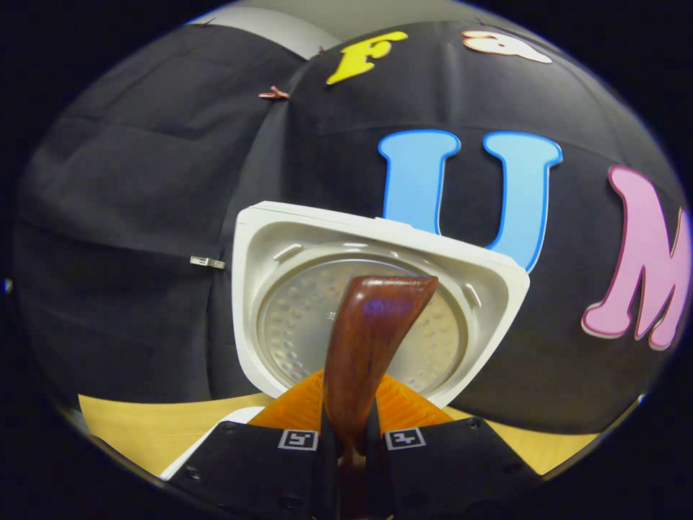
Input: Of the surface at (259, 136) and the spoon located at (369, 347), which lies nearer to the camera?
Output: the spoon located at (369, 347)
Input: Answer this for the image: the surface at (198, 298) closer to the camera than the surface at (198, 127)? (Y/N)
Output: N
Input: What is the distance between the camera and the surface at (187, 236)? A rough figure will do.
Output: 625mm
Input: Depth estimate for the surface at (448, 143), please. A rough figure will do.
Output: 328mm
